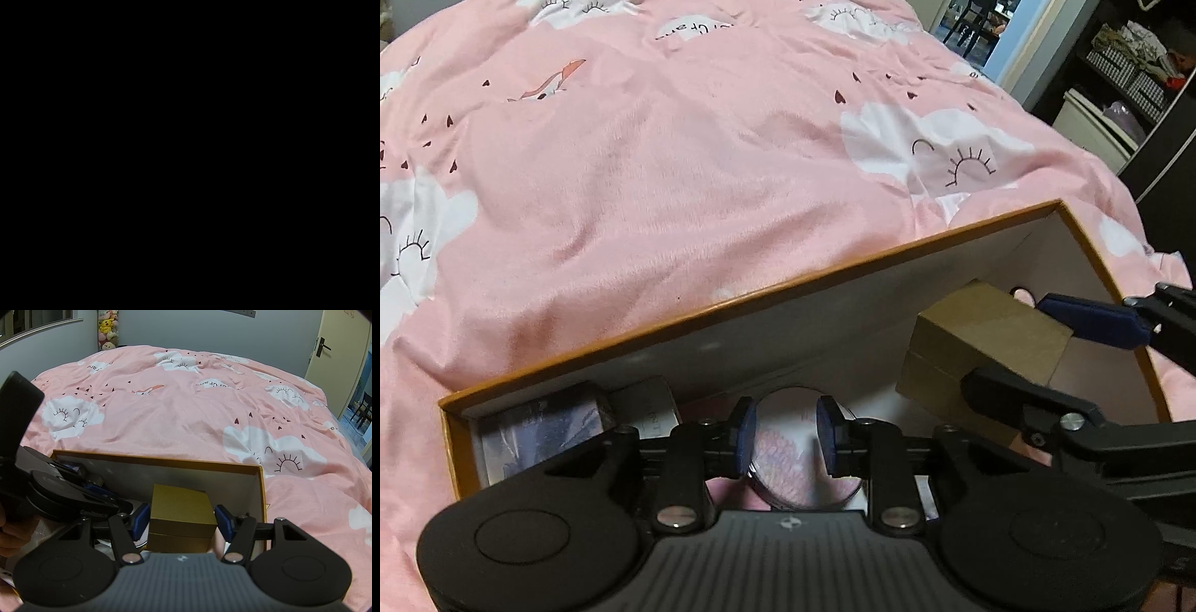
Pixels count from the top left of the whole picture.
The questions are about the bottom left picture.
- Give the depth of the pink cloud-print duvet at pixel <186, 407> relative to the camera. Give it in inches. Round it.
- I'd say 15 inches.
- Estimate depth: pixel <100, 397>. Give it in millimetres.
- Pixel <100, 397> sits about 464 millimetres away.
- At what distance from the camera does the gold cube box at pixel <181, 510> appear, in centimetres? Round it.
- I'd say 14 centimetres.
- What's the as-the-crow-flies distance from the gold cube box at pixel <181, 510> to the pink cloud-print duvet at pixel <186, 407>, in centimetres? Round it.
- 29 centimetres or so.
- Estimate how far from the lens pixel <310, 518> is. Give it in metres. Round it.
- That's 0.18 metres.
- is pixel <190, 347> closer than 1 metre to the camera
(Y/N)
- N
